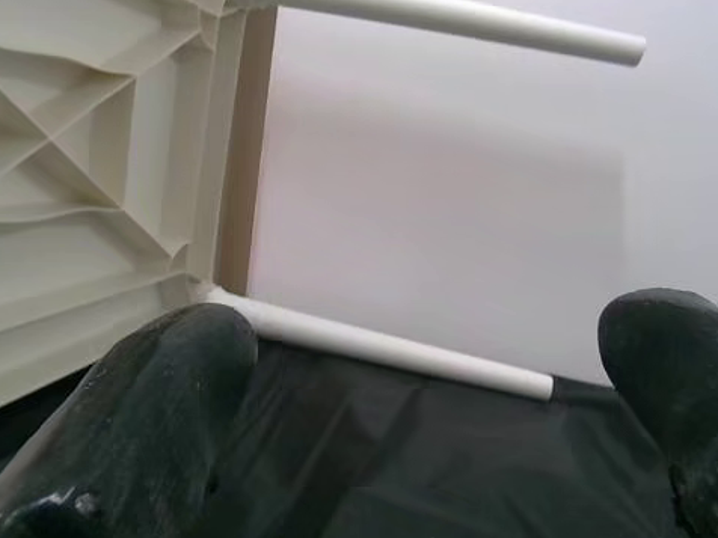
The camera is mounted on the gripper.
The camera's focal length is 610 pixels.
Input: Which is nearer in depth, pixel (266, 398) or pixel (637, 409)?
Output: Pixel (637, 409).
Input: Find the distance between pixel (675, 303) and the camera.
Output: Around 0.085 metres.
Input: I want to know how far pixel (284, 249) is from the camera.
Output: Around 0.723 metres.
Input: Between pixel (266, 398) and pixel (675, 303), what's the distance?
Output: Around 0.437 metres.
Input: Camera-to-pixel (665, 379) range?
Output: Around 0.083 metres.
Input: Which is the more faraway one, pixel (408, 374) or pixel (133, 202)?
Output: Pixel (408, 374).
